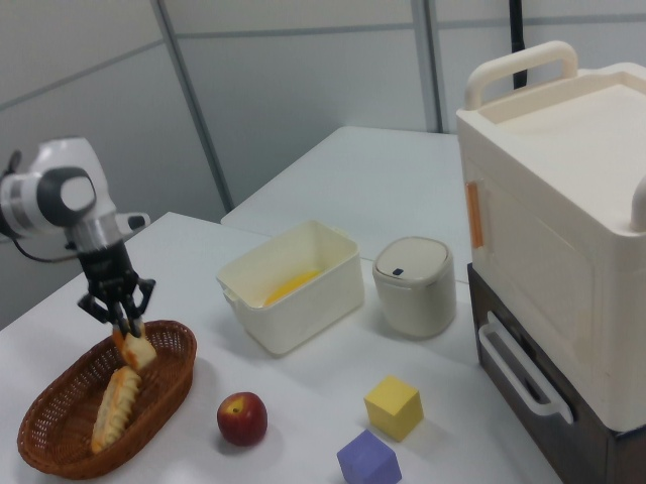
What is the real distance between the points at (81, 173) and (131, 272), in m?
0.20
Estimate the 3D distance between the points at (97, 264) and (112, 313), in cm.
10.0
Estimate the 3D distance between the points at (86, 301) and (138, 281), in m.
0.10
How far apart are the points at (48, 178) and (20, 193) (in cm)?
4.3
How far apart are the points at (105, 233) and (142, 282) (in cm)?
11.1
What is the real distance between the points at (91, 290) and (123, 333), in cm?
9.3
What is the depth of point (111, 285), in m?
1.04
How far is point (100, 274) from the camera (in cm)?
100.4
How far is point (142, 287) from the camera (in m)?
1.05
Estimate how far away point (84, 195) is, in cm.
92.1
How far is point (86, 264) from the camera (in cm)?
100.3
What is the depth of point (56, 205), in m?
0.88
